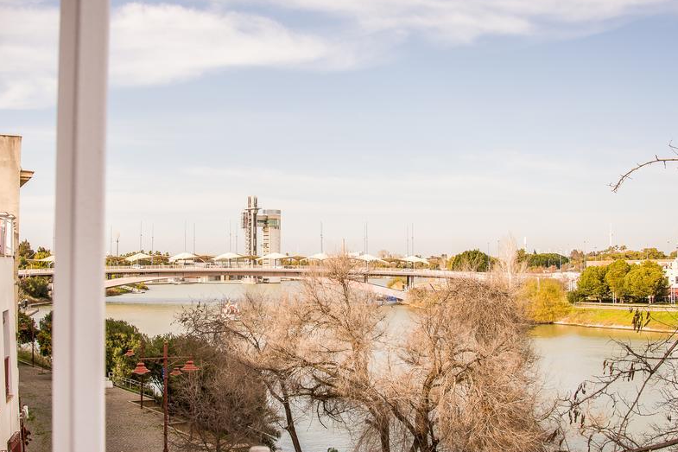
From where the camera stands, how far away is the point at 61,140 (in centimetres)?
120

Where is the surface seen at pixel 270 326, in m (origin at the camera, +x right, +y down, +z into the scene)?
(-2.11, 3.08, 23.70)

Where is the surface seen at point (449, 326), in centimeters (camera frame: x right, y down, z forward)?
(285, 260, 2026)

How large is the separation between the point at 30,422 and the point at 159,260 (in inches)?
1284

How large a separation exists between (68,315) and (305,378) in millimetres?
22348

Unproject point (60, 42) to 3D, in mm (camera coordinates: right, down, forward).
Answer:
(-442, -291, 1213)

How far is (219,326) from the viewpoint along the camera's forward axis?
25958 mm

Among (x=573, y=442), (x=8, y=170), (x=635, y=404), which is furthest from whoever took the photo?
(x=573, y=442)

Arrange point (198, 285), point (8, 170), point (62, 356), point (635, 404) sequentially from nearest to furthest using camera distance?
1. point (62, 356)
2. point (635, 404)
3. point (8, 170)
4. point (198, 285)

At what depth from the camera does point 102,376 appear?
3.74ft

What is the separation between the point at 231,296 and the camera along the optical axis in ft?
117

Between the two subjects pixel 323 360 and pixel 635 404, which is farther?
pixel 323 360

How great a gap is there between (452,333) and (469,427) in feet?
8.76

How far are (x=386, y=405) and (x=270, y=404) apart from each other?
22.2 feet

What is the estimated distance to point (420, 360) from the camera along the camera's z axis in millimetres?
20263

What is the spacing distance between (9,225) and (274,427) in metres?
15.0

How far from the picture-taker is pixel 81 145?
1.21 metres

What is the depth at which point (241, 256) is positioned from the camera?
192 ft

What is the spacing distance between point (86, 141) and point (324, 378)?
70.8ft

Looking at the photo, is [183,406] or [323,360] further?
[183,406]

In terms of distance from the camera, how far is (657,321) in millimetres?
5749

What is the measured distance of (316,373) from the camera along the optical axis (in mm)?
22556

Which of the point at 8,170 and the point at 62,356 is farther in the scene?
the point at 8,170
